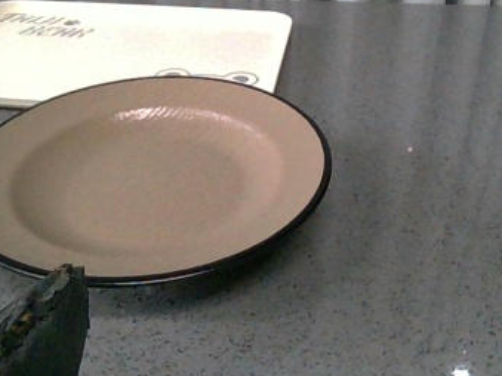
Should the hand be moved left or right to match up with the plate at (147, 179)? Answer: Left.
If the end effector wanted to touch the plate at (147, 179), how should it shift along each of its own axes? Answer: 9.0 cm to the left, then 14.4 cm down, then 25.5 cm forward.
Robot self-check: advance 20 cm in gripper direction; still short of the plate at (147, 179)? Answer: Yes.
